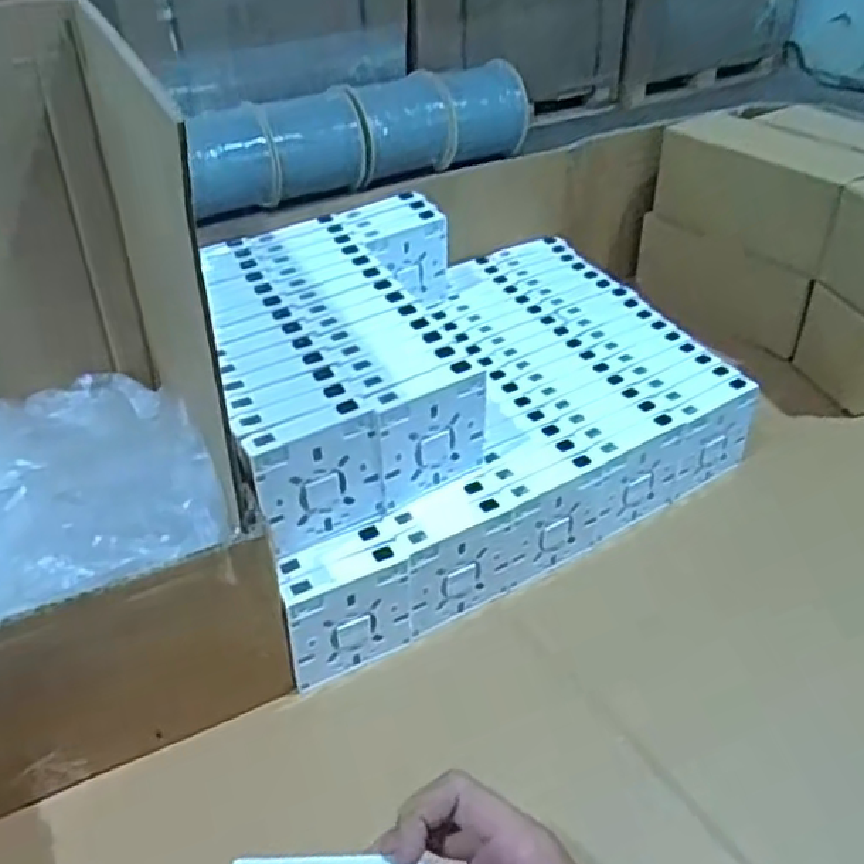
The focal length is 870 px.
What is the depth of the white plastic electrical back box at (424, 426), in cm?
60.3
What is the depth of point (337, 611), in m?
0.571
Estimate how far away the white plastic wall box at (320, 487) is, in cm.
56.5
